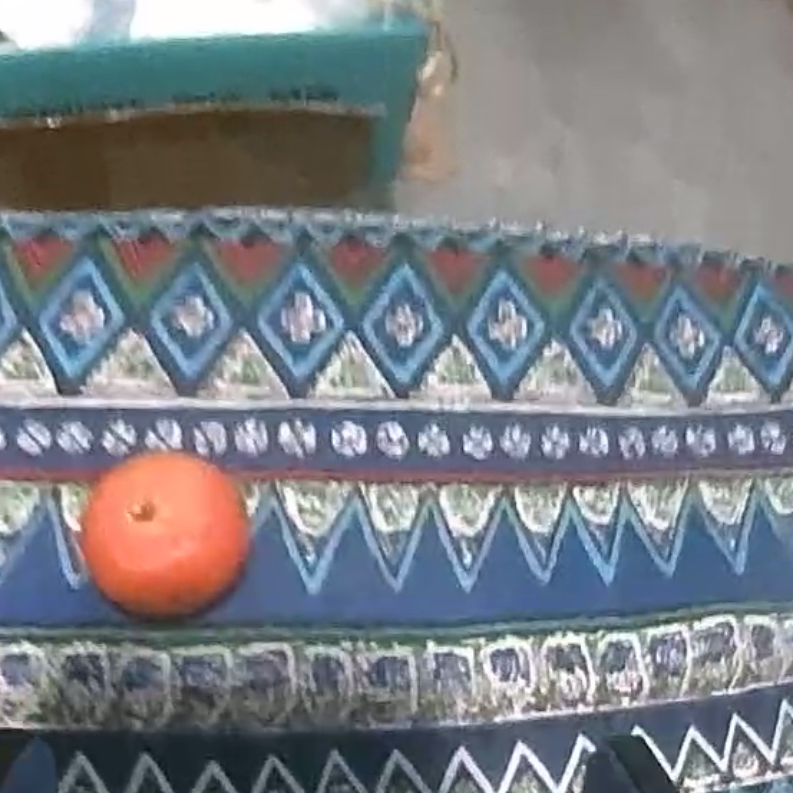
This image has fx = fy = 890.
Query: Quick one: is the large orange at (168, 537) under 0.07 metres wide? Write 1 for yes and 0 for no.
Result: 1
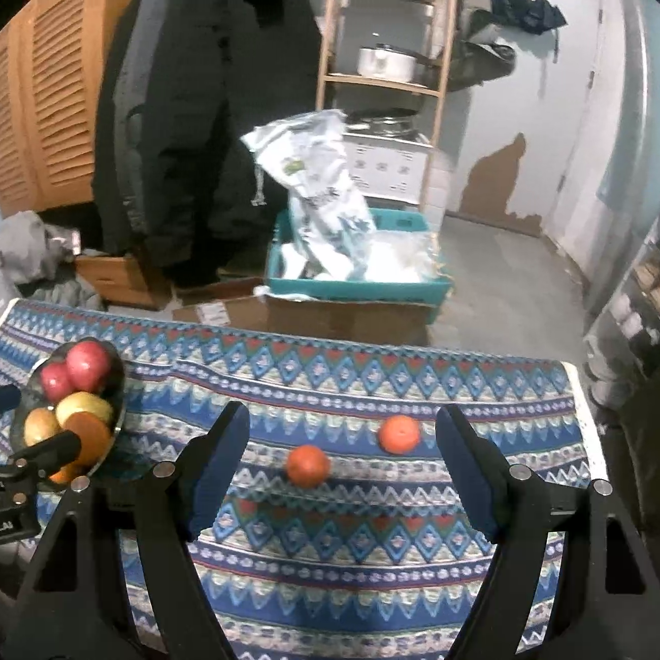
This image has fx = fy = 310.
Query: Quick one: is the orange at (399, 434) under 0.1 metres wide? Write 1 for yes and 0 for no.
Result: 1
